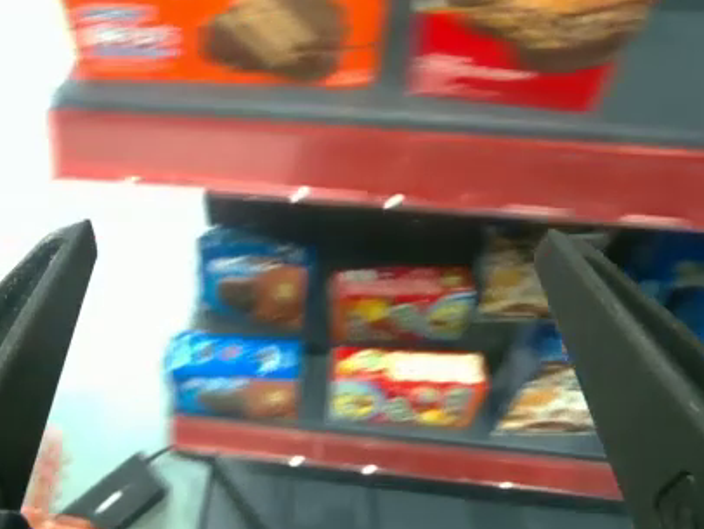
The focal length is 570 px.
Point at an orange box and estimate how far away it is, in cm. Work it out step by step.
Location: (179, 19)
Edges: (70, 22), (384, 22)
Apparent size = 384 − 70 = 314 px
Real size ≈ 16.2 cm
Distance from the camera = focal length × real size ÷ apparent size = 570 × 16.2 ÷ 314 = 29.4 cm
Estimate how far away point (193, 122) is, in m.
0.298
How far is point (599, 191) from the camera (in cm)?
29.3
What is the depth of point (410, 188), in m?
0.302
